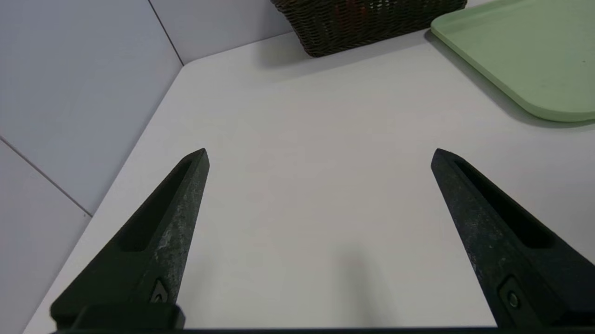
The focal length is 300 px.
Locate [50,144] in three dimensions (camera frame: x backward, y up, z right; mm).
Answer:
(-298, 20, -245)

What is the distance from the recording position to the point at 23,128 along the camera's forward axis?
277mm

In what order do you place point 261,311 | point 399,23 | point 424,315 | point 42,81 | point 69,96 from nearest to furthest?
point 424,315
point 261,311
point 42,81
point 69,96
point 399,23

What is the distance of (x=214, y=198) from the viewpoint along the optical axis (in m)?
0.288

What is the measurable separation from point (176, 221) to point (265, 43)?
1.752 feet

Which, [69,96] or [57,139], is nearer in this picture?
[57,139]

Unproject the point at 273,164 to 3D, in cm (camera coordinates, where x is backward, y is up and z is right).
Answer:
(-30.0, 0.0, -2.1)

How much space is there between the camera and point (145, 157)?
0.381 m

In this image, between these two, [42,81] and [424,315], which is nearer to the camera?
[424,315]

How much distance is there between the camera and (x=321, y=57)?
450mm

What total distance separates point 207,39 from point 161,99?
0.531 ft

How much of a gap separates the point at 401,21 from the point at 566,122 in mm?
253

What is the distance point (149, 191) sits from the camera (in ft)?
1.064

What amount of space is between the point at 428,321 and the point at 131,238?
0.162 metres

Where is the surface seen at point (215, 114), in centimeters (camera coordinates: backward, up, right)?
(-41.1, 6.9, -10.8)

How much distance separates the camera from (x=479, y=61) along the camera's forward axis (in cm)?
31.0

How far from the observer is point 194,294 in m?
0.219

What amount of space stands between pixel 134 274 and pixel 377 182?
0.209 meters

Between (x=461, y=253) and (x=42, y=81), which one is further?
(x=42, y=81)

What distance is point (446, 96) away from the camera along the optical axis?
303 millimetres

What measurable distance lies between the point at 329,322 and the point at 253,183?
14.5cm

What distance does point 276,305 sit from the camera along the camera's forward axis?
7.72 inches

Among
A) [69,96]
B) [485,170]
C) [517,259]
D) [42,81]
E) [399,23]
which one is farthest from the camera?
[399,23]
